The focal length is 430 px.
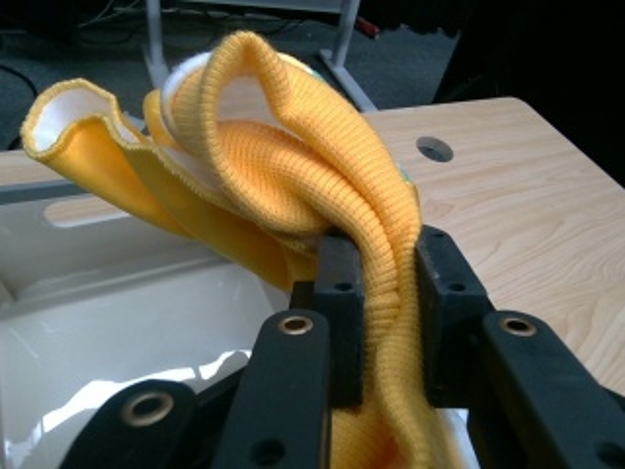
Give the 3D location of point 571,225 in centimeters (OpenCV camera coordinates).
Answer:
(30.7, -1.0, 48.2)

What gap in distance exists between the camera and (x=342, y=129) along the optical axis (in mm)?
95

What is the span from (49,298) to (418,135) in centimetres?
42.8

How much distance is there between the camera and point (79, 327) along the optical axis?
301mm

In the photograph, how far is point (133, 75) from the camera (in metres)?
1.612

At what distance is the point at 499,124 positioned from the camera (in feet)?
1.958

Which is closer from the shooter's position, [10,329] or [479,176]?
[10,329]

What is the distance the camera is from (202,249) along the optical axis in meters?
0.352

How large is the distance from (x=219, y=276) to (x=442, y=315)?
29.0 centimetres

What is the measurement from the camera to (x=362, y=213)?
9.4 centimetres

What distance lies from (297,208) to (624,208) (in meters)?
0.598

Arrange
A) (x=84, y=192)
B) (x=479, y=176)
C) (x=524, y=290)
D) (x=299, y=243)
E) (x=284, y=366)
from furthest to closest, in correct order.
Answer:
1. (x=479, y=176)
2. (x=524, y=290)
3. (x=84, y=192)
4. (x=299, y=243)
5. (x=284, y=366)

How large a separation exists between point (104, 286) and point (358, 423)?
28.9 cm

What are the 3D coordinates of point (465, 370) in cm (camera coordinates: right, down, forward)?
(2.9, 2.6, 7.8)

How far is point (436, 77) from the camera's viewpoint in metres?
2.152

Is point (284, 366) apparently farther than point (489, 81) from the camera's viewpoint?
No

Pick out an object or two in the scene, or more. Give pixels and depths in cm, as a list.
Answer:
- cloth (317, 186): 9.4 cm

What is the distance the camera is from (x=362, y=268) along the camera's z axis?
9.5 cm
